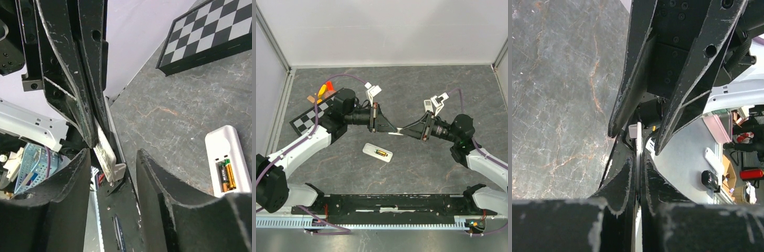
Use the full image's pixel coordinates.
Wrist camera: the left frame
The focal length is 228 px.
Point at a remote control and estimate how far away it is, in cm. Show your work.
Pixel: (224, 143)
Edges: (209, 164), (244, 157)
Apparent size = √((244 - 209)² + (164 - 157)²) = 36 px
Real size ≈ 4.8 cm
Depth = focal length · real size / apparent size = 228 · 4.8 / 36 = 30.4 cm
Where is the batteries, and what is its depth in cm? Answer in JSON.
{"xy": [226, 176], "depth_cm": 31.0}
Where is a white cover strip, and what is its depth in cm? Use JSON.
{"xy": [106, 149], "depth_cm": 14.9}
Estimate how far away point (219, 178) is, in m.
0.314
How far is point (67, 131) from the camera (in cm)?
51.0
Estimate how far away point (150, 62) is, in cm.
68.5
